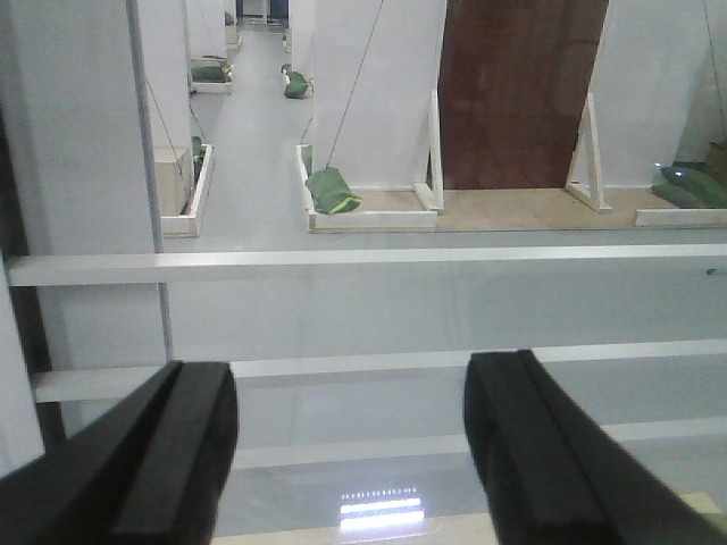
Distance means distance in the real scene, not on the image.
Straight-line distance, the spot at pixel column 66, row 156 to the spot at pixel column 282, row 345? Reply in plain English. Looks like 150 mm.
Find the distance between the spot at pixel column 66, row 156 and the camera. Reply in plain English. Its depth is about 288 mm.
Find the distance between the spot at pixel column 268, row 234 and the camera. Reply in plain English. The depth is 325 mm.
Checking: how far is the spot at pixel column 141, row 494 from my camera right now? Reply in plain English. Roughly 82 mm from the viewpoint.
